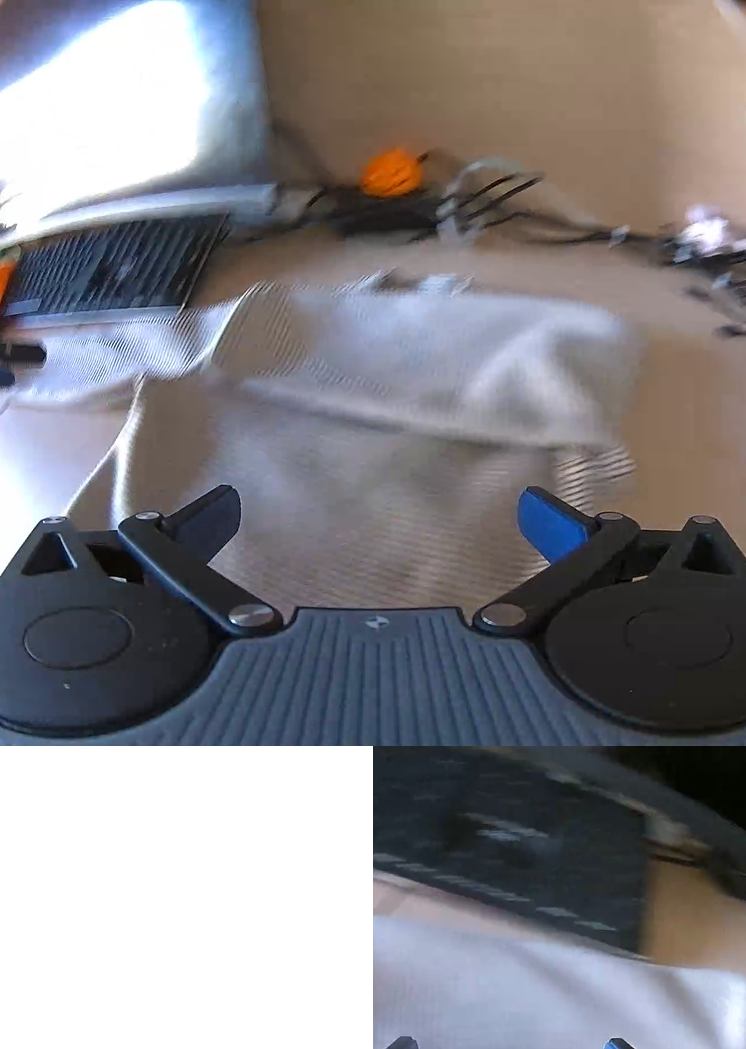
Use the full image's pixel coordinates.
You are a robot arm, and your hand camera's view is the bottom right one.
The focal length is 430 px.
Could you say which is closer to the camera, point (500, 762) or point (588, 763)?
point (588, 763)

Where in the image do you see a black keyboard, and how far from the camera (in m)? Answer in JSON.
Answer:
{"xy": [415, 814], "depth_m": 0.271}

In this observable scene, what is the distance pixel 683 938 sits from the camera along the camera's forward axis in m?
0.345

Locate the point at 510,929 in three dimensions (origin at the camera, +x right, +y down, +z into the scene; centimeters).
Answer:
(-3.1, 2.0, 27.5)

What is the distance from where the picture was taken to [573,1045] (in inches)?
9.04

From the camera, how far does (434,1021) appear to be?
210 mm

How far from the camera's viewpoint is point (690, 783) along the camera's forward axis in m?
0.272

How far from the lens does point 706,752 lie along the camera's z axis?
0.260m

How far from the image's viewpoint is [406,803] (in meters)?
0.272

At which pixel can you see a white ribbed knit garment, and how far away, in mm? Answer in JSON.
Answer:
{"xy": [508, 988], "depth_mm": 242}

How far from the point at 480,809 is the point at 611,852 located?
96 millimetres

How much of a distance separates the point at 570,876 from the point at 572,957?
0.179 feet

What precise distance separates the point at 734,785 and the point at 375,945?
24.5 cm

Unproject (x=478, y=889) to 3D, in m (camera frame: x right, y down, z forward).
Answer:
(-0.049, -0.005, 0.261)

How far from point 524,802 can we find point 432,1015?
163 millimetres

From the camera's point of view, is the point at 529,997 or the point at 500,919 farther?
the point at 500,919

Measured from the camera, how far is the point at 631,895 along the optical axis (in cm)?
29.6

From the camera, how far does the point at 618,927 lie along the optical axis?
281mm

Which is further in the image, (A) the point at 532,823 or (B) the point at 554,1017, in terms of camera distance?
(A) the point at 532,823
